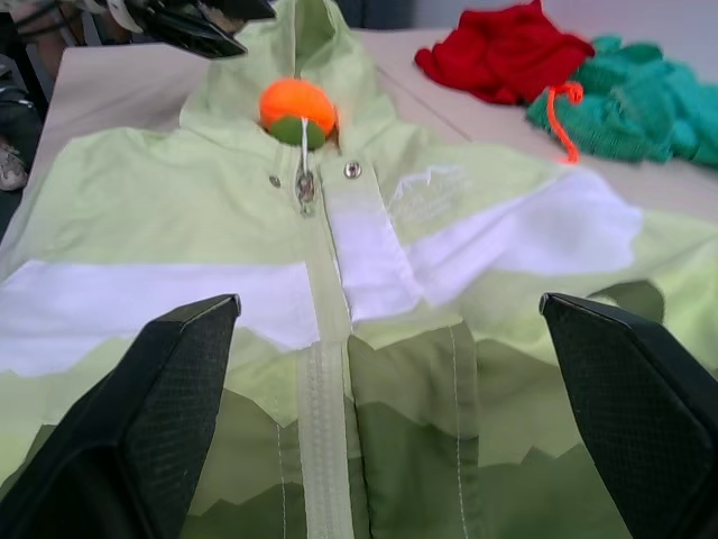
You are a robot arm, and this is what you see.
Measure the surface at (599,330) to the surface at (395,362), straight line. 0.084 metres
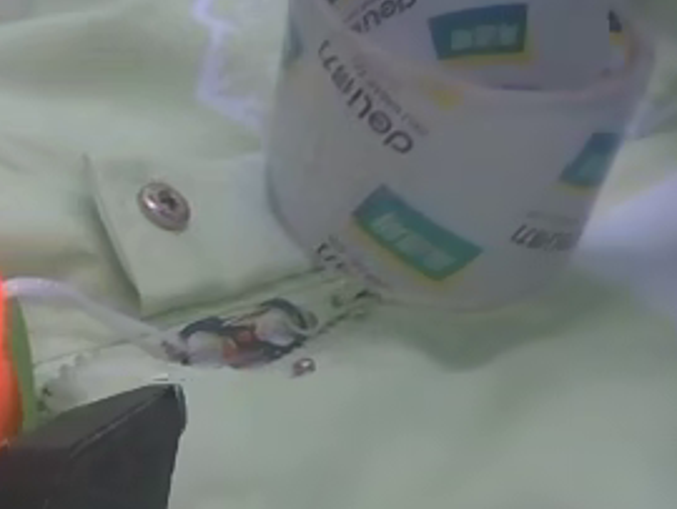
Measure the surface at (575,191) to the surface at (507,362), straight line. 0.042 metres
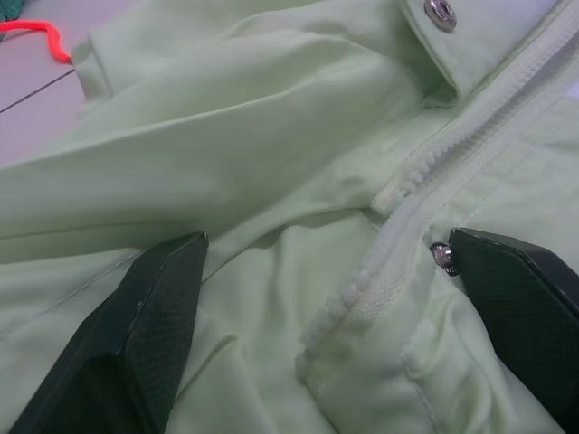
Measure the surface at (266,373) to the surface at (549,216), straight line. 0.087 metres
